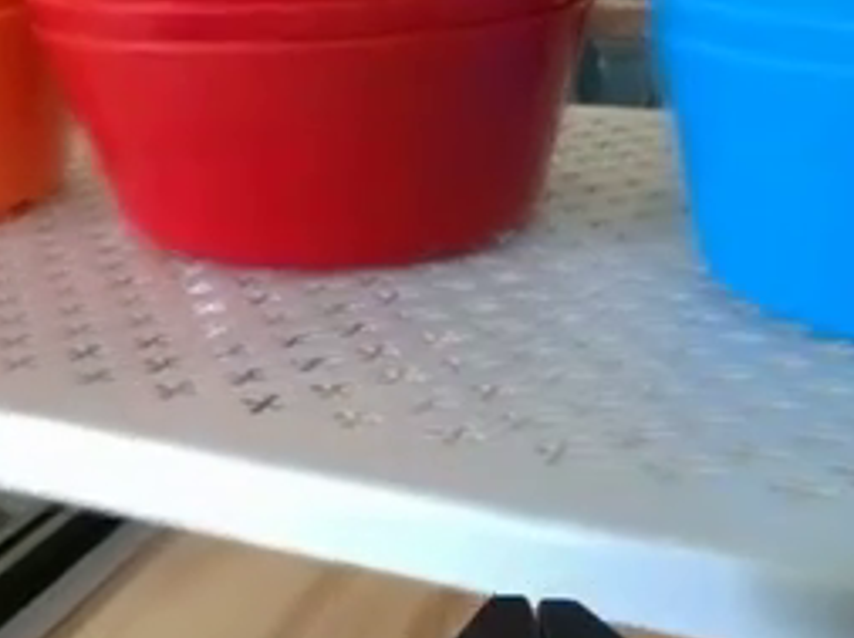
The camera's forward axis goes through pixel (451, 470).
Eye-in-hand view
camera frame is x forward, y left, z up. where is the white platform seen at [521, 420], in inches?
Answer:
(6.7, -0.4, 0.3)
